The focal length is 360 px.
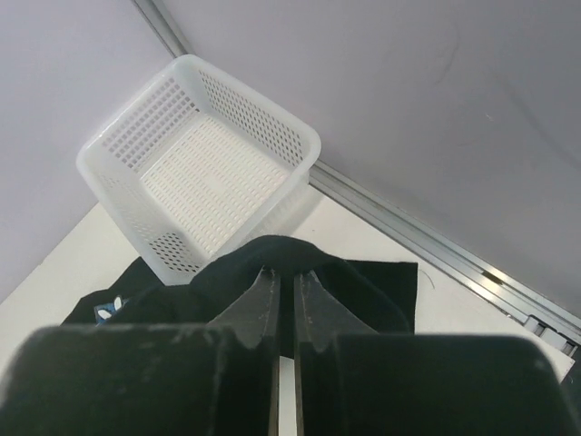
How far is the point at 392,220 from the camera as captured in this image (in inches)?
19.16

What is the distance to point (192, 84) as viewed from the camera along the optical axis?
0.616 m

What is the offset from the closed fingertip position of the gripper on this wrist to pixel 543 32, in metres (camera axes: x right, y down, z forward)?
(0.141, -0.123, 0.045)

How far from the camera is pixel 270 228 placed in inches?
19.27

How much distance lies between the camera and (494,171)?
311mm

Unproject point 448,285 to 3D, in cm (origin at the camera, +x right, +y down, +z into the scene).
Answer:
(18.6, 7.4, 41.6)

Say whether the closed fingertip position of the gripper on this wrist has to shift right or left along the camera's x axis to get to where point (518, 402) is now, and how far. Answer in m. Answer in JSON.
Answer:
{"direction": "right", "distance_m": 0.021}

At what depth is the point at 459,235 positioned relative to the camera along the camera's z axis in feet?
1.443

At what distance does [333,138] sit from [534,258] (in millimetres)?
273

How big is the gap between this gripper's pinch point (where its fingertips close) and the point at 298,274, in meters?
0.029

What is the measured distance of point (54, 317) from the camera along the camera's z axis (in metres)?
0.578

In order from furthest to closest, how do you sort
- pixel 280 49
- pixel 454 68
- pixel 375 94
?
1. pixel 280 49
2. pixel 375 94
3. pixel 454 68

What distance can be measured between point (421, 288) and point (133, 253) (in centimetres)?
44.5

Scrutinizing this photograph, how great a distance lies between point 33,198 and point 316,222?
1.524 feet

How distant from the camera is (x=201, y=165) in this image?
0.610m

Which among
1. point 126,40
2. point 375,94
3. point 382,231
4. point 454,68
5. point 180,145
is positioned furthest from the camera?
point 180,145

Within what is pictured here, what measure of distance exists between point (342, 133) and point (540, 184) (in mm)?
232

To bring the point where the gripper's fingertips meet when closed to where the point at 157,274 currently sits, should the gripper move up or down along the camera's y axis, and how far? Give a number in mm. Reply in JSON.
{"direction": "down", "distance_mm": 44}

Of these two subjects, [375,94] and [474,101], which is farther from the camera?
[375,94]

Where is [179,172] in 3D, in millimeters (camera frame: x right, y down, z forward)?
(-196, -89, 618)

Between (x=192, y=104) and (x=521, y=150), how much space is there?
543 mm

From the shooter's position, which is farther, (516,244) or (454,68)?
(516,244)

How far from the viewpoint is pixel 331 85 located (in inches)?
15.10

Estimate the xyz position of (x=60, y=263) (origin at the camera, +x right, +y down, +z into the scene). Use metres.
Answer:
(-0.409, 0.072, 0.621)

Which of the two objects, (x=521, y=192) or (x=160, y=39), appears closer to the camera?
(x=521, y=192)

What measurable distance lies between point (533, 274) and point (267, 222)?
317mm

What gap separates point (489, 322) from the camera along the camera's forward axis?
0.389 metres
